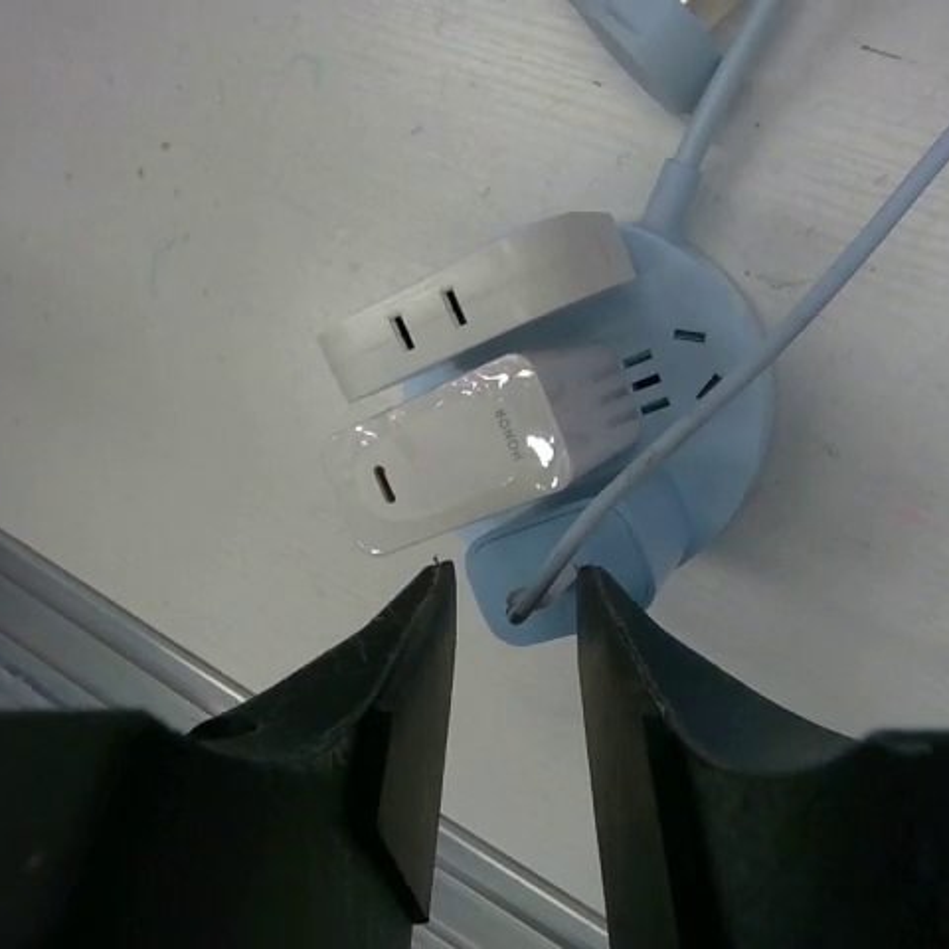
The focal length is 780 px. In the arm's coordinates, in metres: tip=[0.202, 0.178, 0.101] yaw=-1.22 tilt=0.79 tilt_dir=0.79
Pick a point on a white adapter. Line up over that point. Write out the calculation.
White adapter: pixel (556, 261)
Spot straight below the gripper: (534, 566)
Error right in the picture ≈ 0.004 m
Error up in the picture ≈ 0.059 m
Picture right, in the arm's axes = (cos(yaw), sin(yaw)) = (cos(-1.22), sin(-1.22)) = (0.344, -0.939)
Picture up, in the arm's axes = (-sin(yaw), cos(yaw)) = (0.939, 0.344)
Move = error right × picture right + error up × picture up = 0.004 × (0.344, -0.939) + 0.059 × (0.939, 0.344) = (0.057, 0.017) m
New position = tip + move = (0.202, 0.178) + (0.057, 0.017) = (0.259, 0.195) m
Distance to move = √(0.057² + 0.017²) = 0.059 m
Lined up already (within 0.02 m)? 0.059 ≥ 0.02, so no
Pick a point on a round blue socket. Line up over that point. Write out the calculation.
Round blue socket: pixel (679, 327)
Spot straight below the gripper: (534, 566)
Error right in the picture ≈ 0.017 m
Error up in the picture ≈ 0.048 m
Picture right, in the arm's axes = (cos(yaw), sin(yaw)) = (cos(-1.22), sin(-1.22)) = (0.344, -0.939)
Picture up, in the arm's axes = (-sin(yaw), cos(yaw)) = (0.939, 0.344)
Move = error right × picture right + error up × picture up = 0.017 × (0.344, -0.939) + 0.048 × (0.939, 0.344) = (0.051, 0.001) m
New position = tip + move = (0.202, 0.178) + (0.051, 0.001) = (0.253, 0.179) m
Distance to move = √(0.051² + 0.001²) = 0.051 m
Lined up already (within 0.02 m)? 0.051 ≥ 0.02, so no
